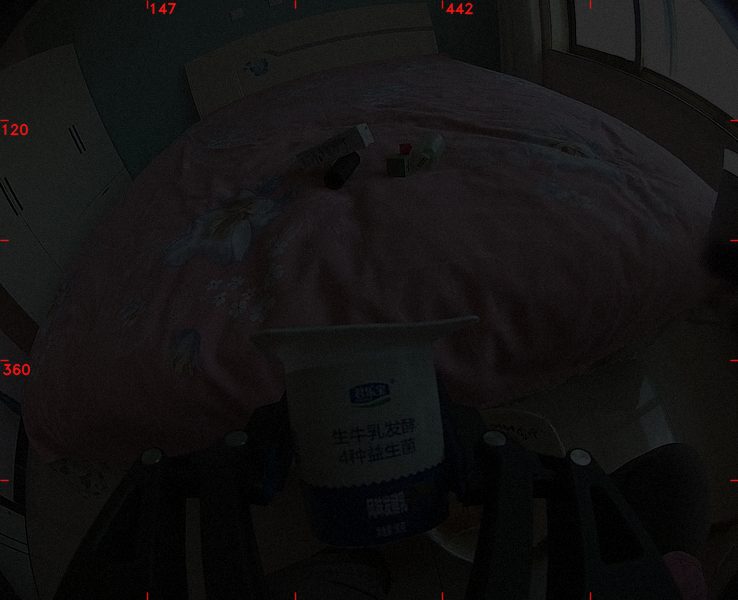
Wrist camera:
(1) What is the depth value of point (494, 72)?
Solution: 40.1 inches
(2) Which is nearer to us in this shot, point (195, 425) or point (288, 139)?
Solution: point (195, 425)
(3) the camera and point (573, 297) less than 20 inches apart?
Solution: yes
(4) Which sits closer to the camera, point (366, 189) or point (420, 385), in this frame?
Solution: point (420, 385)
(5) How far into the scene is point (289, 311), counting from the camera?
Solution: 11.0 inches
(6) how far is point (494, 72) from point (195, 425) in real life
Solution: 63.9 inches
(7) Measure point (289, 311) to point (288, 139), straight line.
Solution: 21.9 inches
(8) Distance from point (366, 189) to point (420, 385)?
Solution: 14.5 inches
